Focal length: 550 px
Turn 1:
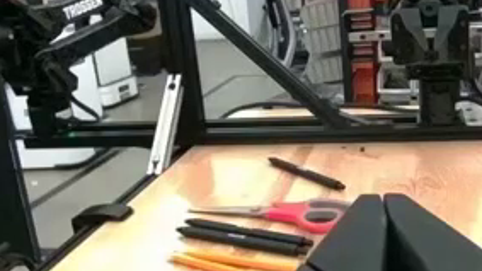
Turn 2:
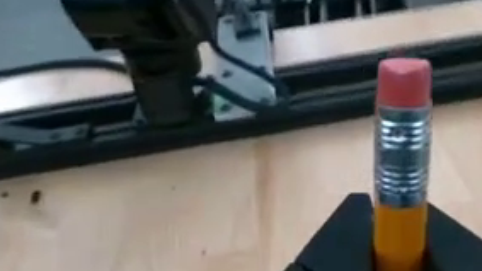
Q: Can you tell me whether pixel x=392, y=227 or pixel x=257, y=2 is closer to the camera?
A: Out of pixel x=392, y=227 and pixel x=257, y=2, closest to the camera is pixel x=392, y=227.
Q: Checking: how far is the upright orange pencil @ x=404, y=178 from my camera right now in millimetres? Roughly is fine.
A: Measured from the camera, the upright orange pencil @ x=404, y=178 is 74 millimeters away.
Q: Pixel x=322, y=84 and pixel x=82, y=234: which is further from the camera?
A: Of pixel x=322, y=84 and pixel x=82, y=234, the more remote from the camera is pixel x=322, y=84.
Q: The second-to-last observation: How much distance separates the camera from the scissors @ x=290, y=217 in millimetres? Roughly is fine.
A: The distance from the camera to the scissors @ x=290, y=217 is 548 millimeters.
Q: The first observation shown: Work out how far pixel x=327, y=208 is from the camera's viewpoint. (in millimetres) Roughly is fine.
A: The camera is separated from pixel x=327, y=208 by 553 millimeters.
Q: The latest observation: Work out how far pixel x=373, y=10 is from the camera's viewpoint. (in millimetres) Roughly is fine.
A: In camera coordinates, pixel x=373, y=10 has a depth of 2021 millimeters.
